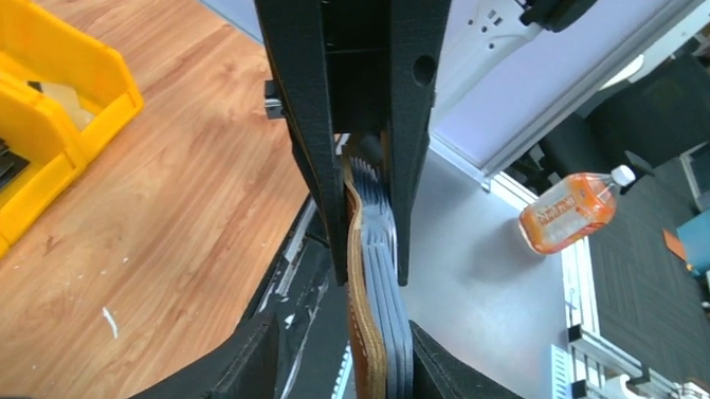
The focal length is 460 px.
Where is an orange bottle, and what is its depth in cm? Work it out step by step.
Position in the image: (575, 210)
Endpoints: (564, 179), (593, 230)
Apparent size = sqrt((593 - 564)^2 + (230 - 179)^2) = 59 px
Physical size ≈ 10.2 cm
Depth = focal length * physical size / apparent size = 460 * 10.2 / 59 = 79.5 cm
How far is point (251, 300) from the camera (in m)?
0.524
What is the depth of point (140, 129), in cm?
56.0
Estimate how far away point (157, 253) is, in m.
0.495
